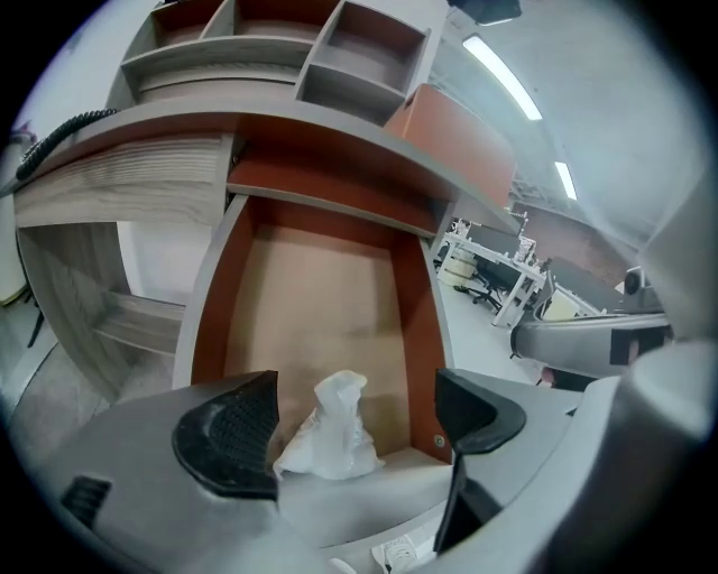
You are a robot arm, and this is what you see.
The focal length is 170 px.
deeper of the surface at x=310, y=192 and the surface at x=389, y=196:
surface at x=389, y=196
deeper of the surface at x=513, y=327 and the surface at x=321, y=164:
surface at x=513, y=327
deeper of the surface at x=273, y=154 and the surface at x=355, y=303:
surface at x=355, y=303
the surface at x=508, y=239 camera distance (cm):
153.7
